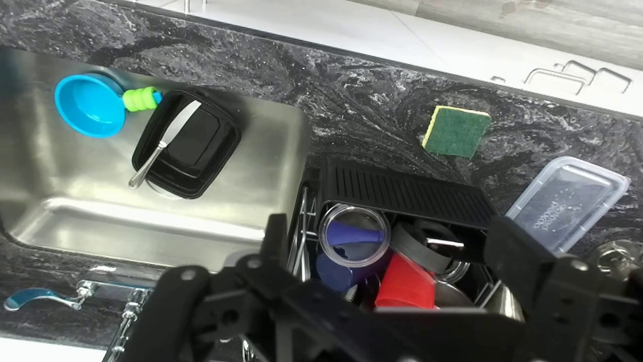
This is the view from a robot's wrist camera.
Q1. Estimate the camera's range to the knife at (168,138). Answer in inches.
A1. around 28.2 in

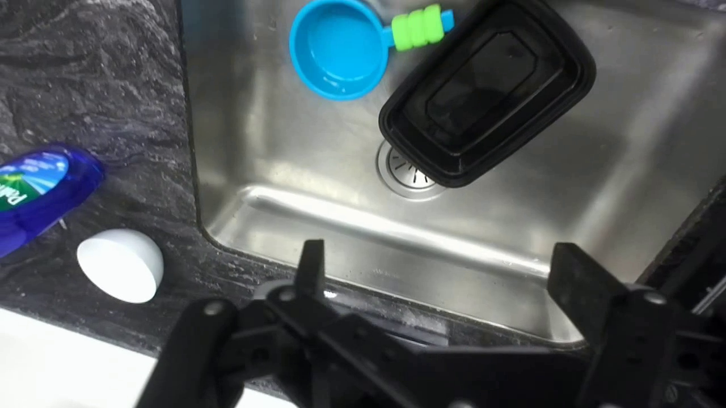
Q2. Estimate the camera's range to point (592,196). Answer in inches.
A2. around 21.8 in

